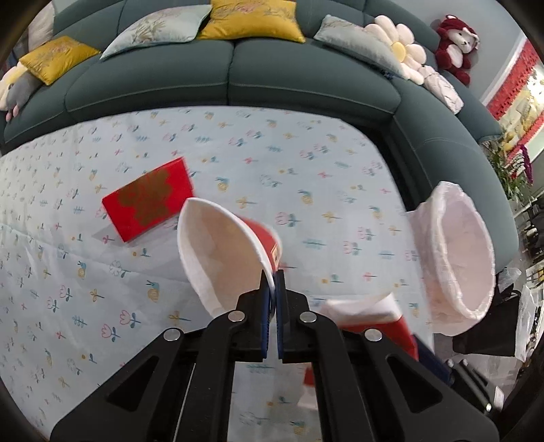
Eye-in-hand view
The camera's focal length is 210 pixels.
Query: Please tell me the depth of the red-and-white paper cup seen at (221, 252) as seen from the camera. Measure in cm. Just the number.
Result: 13.5
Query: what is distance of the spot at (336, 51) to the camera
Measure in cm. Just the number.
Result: 63.6
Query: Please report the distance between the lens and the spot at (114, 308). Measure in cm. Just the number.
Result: 14.5
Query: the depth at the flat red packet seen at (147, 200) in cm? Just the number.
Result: 16.8
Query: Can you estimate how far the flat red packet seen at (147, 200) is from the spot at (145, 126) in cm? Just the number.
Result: 16.7
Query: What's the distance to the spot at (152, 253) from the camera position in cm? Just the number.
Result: 17.9
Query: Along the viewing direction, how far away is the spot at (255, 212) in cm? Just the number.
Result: 21.8
